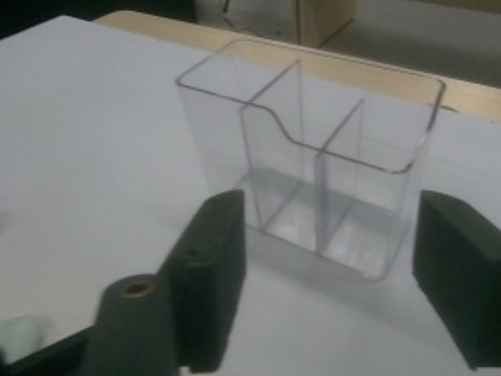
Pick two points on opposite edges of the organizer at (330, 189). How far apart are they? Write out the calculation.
Actual size ≈ 11.4 cm
Edges: (270, 234), (319, 53)
Size in the image = √((319 - 270)² + (234 - 53)²) = 188 px
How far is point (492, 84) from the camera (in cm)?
167.0
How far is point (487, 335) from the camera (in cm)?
7.3
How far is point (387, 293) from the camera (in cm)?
22.3
